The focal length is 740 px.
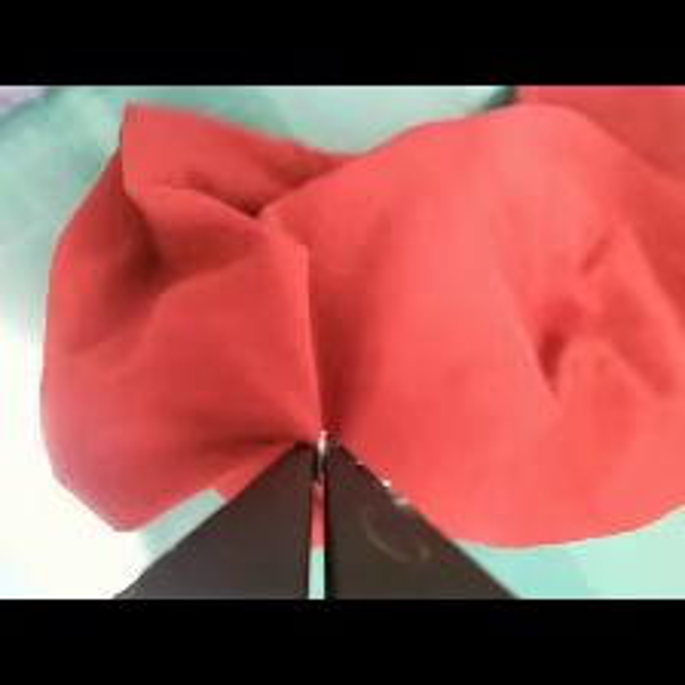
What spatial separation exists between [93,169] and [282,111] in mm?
97

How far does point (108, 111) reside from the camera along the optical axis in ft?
1.15

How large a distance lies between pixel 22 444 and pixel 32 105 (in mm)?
158

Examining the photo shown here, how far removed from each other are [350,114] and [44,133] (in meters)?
0.15

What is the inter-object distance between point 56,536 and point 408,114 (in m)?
0.27

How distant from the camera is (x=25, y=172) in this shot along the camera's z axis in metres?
0.34

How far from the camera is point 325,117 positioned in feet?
1.22

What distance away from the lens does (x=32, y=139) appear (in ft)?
1.12

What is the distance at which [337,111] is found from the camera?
1.228 ft

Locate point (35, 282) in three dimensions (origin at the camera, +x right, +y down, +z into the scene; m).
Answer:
(-0.132, -0.033, 0.340)

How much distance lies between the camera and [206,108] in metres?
0.36

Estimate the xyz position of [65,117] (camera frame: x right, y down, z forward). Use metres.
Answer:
(-0.119, -0.111, 0.345)

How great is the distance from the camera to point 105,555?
0.35 meters

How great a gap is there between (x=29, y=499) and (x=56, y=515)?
14 mm

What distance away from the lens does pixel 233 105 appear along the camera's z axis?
363mm

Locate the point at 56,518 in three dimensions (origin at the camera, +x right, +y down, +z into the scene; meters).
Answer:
(-0.123, 0.077, 0.345)

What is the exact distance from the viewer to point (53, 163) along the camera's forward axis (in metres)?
0.34
